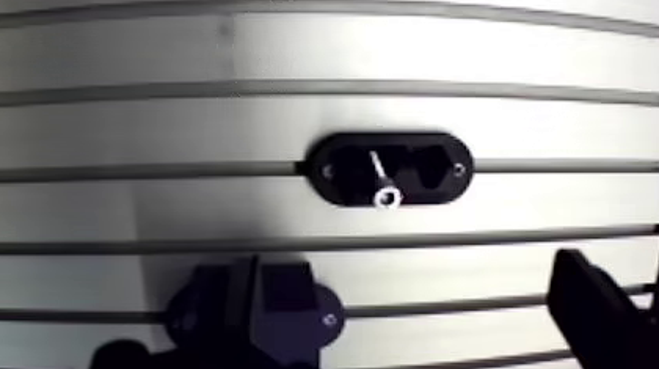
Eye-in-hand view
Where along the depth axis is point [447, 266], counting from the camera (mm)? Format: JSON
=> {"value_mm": 401}
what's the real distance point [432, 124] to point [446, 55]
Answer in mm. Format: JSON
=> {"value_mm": 45}
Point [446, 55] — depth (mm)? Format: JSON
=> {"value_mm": 366}
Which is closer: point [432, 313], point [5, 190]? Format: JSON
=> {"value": "point [5, 190]"}
